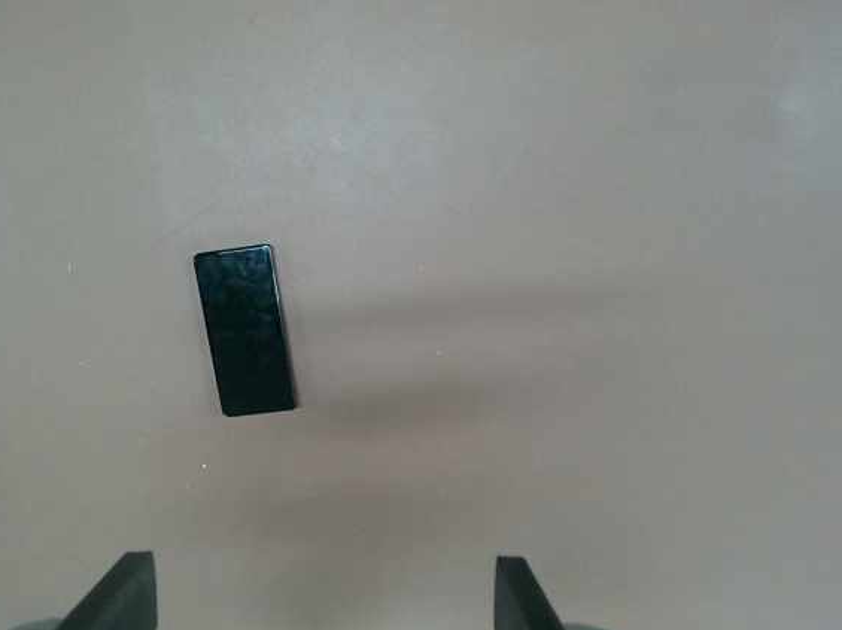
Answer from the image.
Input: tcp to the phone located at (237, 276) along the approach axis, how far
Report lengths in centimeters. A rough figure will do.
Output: around 37 centimeters
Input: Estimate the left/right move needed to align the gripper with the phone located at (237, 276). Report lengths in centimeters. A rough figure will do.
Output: left: 10 centimeters
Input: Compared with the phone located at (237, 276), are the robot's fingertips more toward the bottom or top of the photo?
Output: bottom
